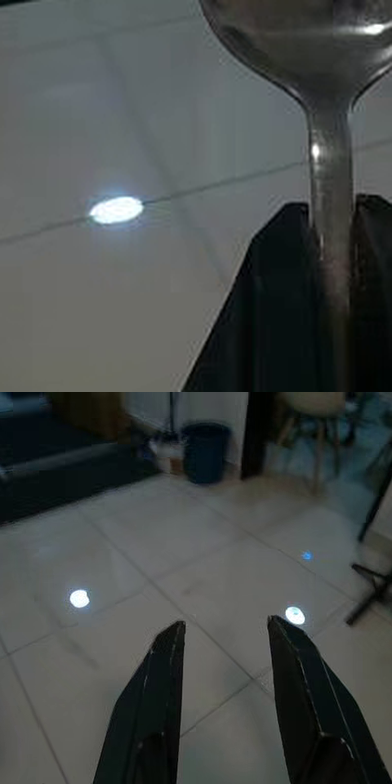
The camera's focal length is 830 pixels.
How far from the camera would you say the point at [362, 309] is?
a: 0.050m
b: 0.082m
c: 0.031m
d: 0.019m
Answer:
b
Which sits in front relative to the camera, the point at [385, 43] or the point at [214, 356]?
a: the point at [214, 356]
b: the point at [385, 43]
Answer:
a
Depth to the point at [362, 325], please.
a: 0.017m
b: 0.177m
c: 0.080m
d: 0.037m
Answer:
c
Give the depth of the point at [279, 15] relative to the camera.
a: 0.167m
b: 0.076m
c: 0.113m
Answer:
c
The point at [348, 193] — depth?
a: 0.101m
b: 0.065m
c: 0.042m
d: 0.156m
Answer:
a
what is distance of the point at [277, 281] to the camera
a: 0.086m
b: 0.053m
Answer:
a
